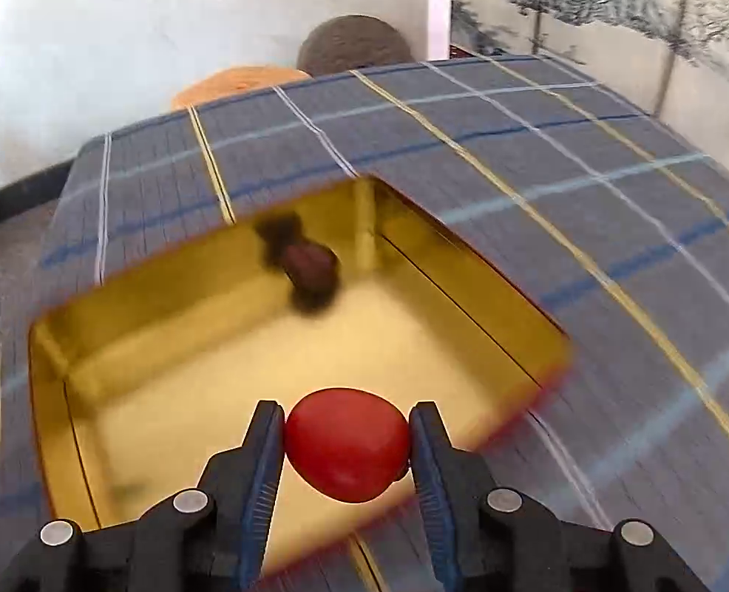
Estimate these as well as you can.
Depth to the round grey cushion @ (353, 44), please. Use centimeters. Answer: It's 150.5 centimeters away.
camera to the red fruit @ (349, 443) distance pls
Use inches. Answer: Roughly 4.2 inches.
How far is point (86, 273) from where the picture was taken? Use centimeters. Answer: About 29.8 centimeters.
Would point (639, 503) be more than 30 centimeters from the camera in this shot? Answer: no
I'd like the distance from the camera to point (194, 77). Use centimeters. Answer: It's roughly 145.5 centimeters from the lens.
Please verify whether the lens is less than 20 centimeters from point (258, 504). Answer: yes
